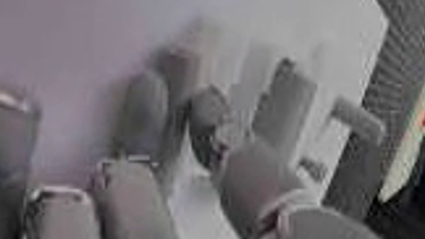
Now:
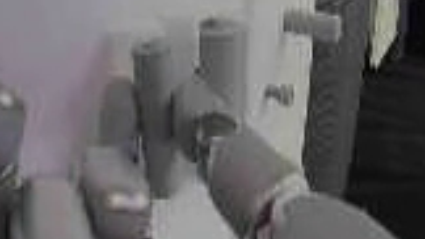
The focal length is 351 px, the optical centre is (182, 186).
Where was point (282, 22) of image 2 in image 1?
[332, 105]
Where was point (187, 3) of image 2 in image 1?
[259, 31]
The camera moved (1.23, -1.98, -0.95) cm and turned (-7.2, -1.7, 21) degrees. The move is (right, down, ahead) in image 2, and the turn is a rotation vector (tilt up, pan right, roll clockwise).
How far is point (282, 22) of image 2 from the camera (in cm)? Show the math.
Match in image 1: (332, 105)
Lens distortion: too large to triangulate
Depth ≈ 25.8 cm
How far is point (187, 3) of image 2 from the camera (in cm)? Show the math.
Match in image 1: (259, 31)
Lens distortion: too large to triangulate
Depth ≈ 16.7 cm
